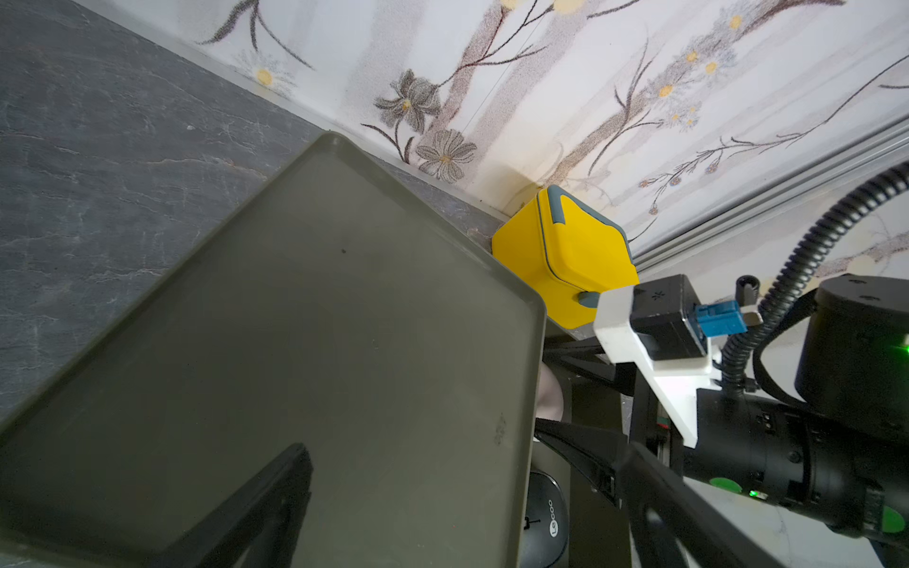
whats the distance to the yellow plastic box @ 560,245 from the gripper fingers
39.2 centimetres
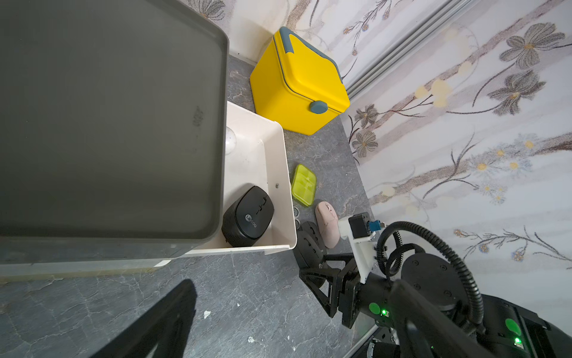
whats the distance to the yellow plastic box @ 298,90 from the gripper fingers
39.9 centimetres
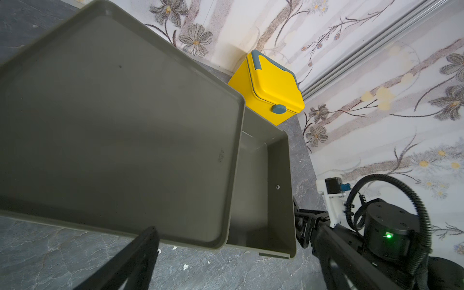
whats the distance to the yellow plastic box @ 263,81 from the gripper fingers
41.7 centimetres
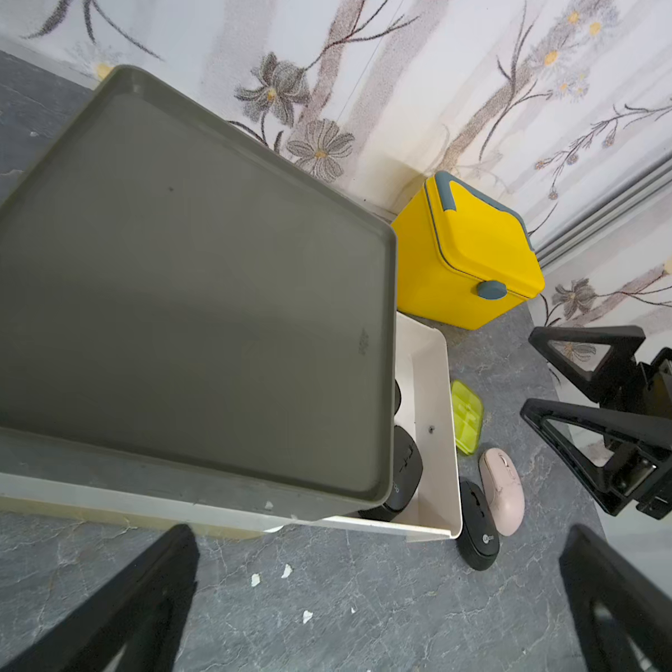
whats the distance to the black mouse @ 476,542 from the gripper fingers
43.5 centimetres
